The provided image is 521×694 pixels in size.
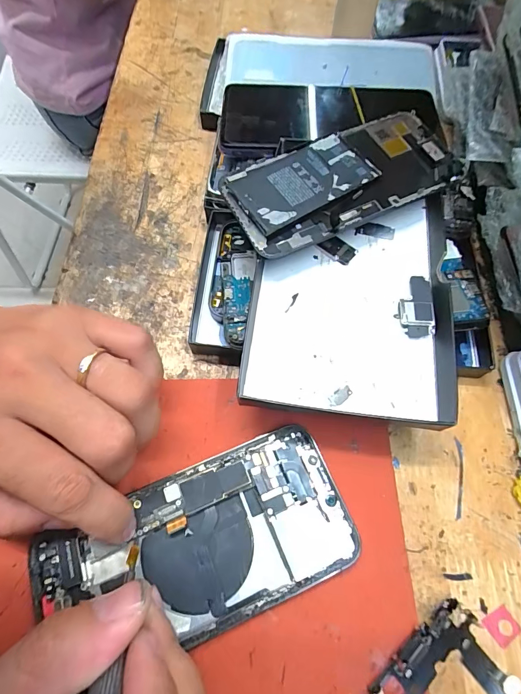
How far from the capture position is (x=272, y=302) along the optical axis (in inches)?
8.29

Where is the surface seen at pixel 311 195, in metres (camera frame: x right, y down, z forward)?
(0.030, -0.087, 0.212)

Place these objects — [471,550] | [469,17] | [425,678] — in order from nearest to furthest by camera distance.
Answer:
[425,678], [471,550], [469,17]

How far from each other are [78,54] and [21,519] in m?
0.626

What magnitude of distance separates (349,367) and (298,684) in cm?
14.5

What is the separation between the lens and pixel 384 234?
22.7cm

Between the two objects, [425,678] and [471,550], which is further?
[471,550]

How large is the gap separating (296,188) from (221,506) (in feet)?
0.590

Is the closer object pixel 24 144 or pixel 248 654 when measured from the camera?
pixel 248 654

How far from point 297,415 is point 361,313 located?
0.068 m

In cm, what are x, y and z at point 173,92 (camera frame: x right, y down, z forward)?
(-7.6, -22.3, 32.2)

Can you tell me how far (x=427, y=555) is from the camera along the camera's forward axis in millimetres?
185

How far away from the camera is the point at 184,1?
1.251 feet

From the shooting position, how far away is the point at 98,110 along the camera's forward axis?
22.21 inches

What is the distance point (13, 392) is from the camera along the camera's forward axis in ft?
0.461

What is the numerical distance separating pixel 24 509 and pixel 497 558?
224 mm

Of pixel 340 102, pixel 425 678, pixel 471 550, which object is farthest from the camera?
pixel 340 102

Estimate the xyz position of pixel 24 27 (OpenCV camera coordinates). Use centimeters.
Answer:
(-32.4, -43.9, 50.4)

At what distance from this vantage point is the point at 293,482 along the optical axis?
19.1cm

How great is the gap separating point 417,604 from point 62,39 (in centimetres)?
73.1

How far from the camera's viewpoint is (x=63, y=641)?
0.114 m

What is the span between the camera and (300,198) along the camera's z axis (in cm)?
21.1

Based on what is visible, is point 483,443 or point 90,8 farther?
point 90,8
